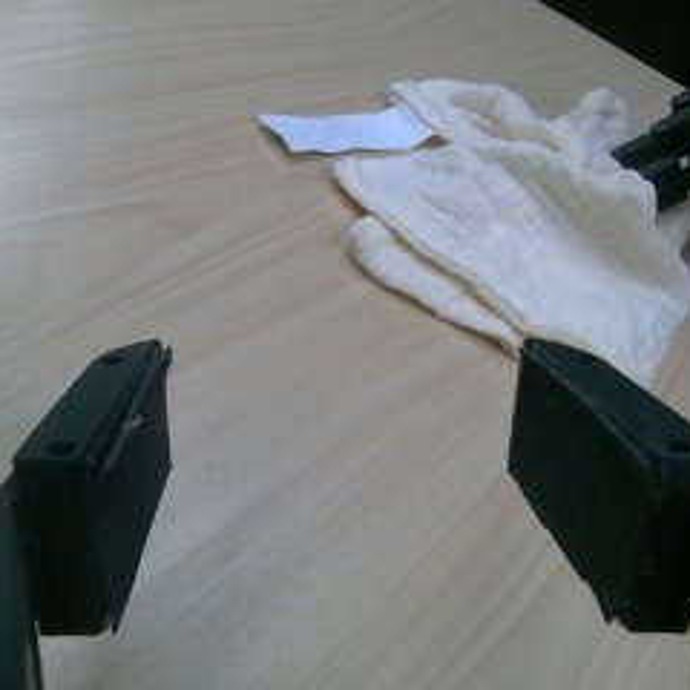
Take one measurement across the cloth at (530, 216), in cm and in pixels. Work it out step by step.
True size ~ 15.6 cm
Endpoints: (334, 171), (678, 250)
Size in pixels = sqrt((678 - 334)**2 + (250 - 171)**2) = 353 px
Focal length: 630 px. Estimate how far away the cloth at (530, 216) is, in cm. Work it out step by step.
Distance from the camera = focal length * true size / size in pixels = 630 * 15.6 / 353 = 27.8 cm
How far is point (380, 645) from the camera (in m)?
0.15
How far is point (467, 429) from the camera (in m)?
0.20
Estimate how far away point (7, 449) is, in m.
0.15
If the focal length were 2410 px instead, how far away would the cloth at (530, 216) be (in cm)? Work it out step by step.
Distance from the camera = focal length * true size / size in pixels = 2410 * 15.6 / 353 = 106.5 cm
